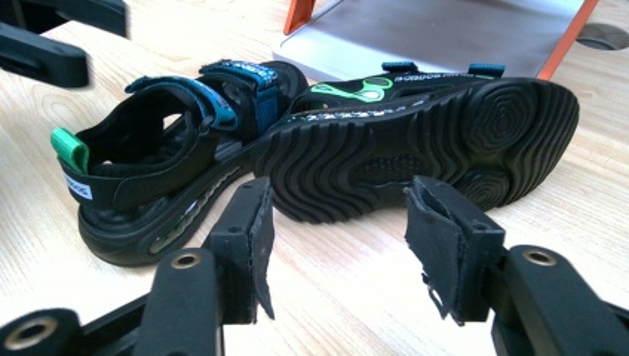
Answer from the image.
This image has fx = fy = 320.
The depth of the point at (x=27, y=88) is 34.4 cm.
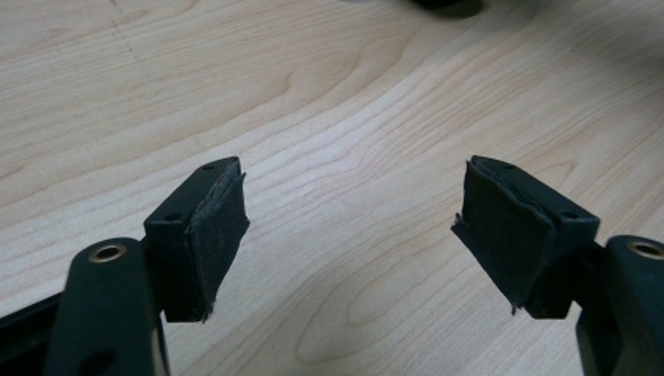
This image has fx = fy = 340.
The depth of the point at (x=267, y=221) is 14.4 cm.
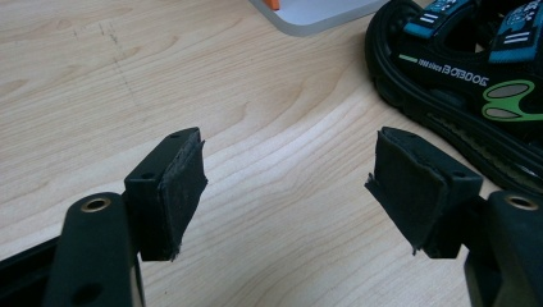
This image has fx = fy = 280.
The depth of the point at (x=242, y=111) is 20.6 cm.
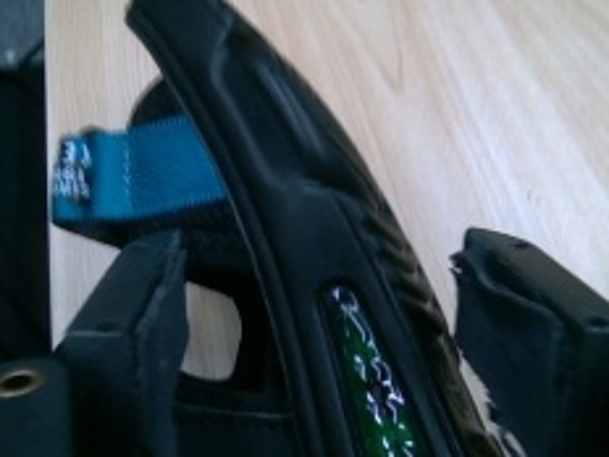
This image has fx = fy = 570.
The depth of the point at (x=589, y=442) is 7.5 cm.
